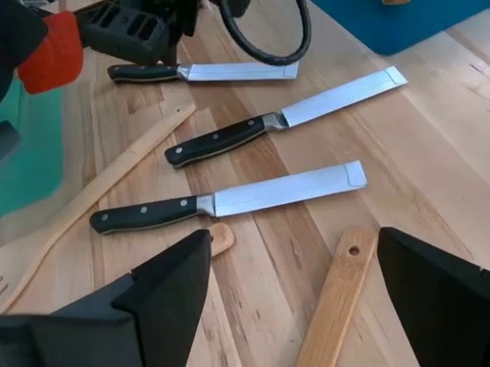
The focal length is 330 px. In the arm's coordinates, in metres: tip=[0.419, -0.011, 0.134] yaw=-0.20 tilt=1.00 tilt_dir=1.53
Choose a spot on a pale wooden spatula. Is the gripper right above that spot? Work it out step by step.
Pale wooden spatula: pixel (341, 280)
Going straight down, the gripper lands at: (332, 325)
Offset right in the picture ~ 0.009 m
Offset up in the picture ~ 0.029 m
Picture right, in the arm's axes = (cos(yaw), sin(yaw)) = (cos(-0.20), sin(-0.20)) = (0.980, -0.199)
Picture up, in the arm's axes = (-sin(yaw), cos(yaw)) = (0.199, 0.980)
Move = offset right * picture right + offset up * picture up = 0.009 * (0.980, -0.199) + 0.029 * (0.199, 0.980) = (0.015, 0.027) m
New position = tip + move = (0.419, -0.011) + (0.015, 0.027) = (0.434, 0.016) m
Length of the move = sqrt(0.015**2 + 0.027**2) = 0.031 m
Lined up (within 0.02 m)? 0.031 >= 0.02, so no
